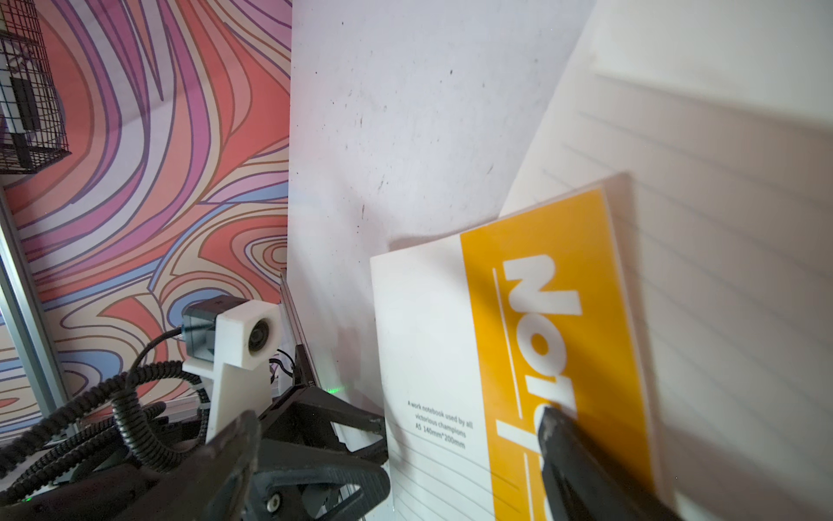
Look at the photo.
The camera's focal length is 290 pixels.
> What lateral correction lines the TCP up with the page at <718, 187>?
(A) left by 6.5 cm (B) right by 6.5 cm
B
